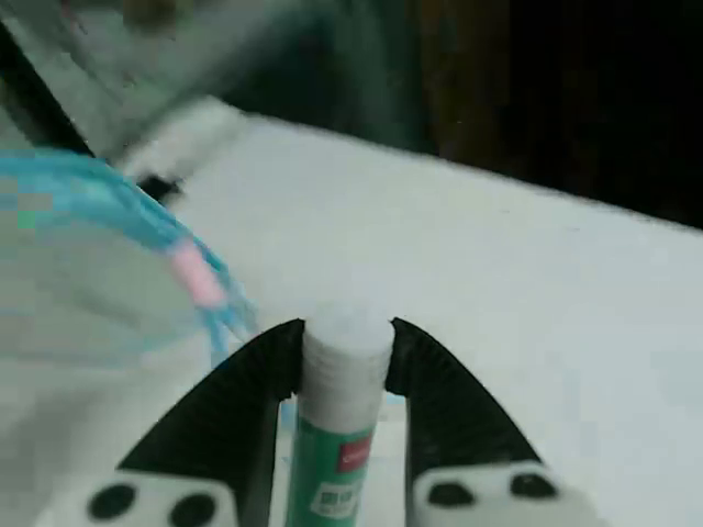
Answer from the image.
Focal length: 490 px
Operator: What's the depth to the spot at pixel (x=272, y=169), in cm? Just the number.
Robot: 51.2
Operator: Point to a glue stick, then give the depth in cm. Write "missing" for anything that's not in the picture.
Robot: (x=335, y=428), 13.2 centimetres
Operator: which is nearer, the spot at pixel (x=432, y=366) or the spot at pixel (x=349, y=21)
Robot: spot at pixel (x=432, y=366)
